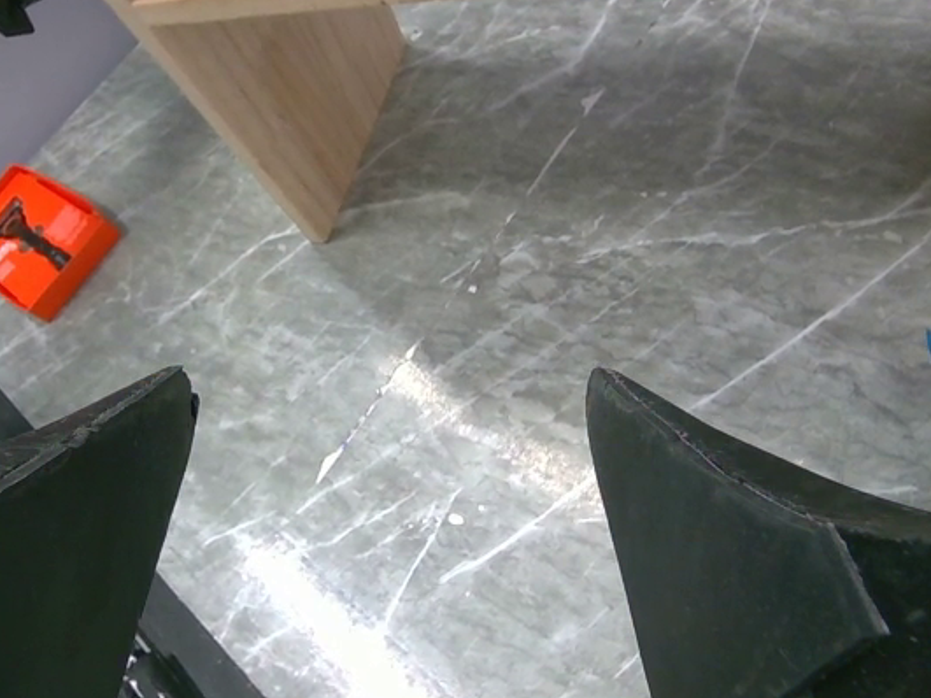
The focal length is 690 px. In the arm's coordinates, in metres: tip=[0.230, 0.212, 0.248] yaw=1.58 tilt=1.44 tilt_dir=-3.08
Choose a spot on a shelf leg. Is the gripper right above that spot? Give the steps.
Shelf leg: at (290, 88)
Where the gripper would land: (579, 576)
Offset right in the picture ≈ -0.131 m
Offset up in the picture ≈ 0.286 m
Picture right, in the arm's axes = (cos(yaw), sin(yaw)) = (cos(1.58), sin(1.58)) = (-0.009, 1.000)
Picture up, in the arm's axes = (-sin(yaw), cos(yaw)) = (-1.000, -0.009)
Move = offset right × picture right + offset up × picture up = -0.131 × (-0.009, 1.000) + 0.286 × (-1.000, -0.009) = (-0.285, -0.134) m
Target = tip + move = (0.230, 0.212) + (-0.285, -0.134) = (-0.055, 0.078) m
Distance to move = √((-0.285)² + (-0.134)²) = 0.315 m
Lined up (within 0.02 m)? 0.315 ≥ 0.02, so no
